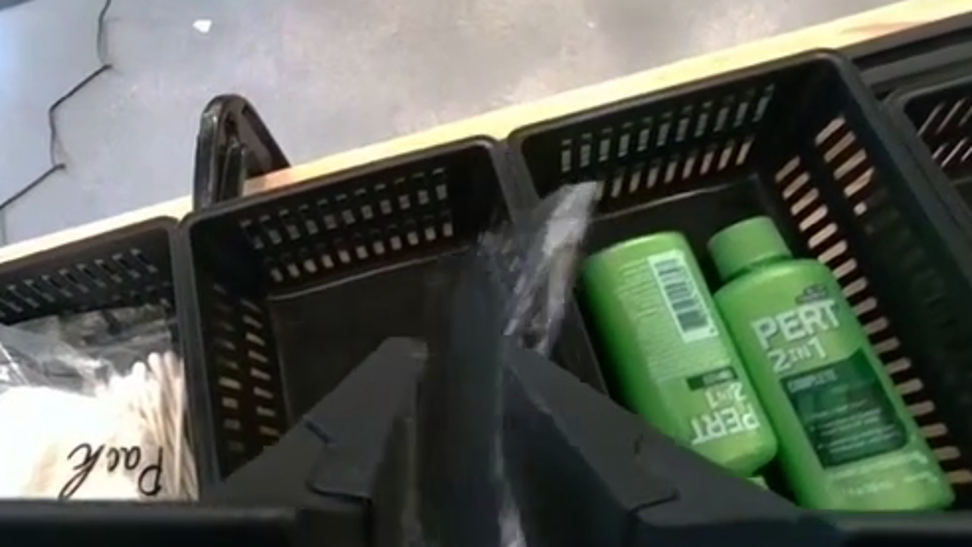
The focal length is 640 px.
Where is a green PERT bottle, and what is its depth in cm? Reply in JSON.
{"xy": [858, 460], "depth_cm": 18.5}
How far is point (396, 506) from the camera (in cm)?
8.0
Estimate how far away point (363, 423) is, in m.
0.075
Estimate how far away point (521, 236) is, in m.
0.196
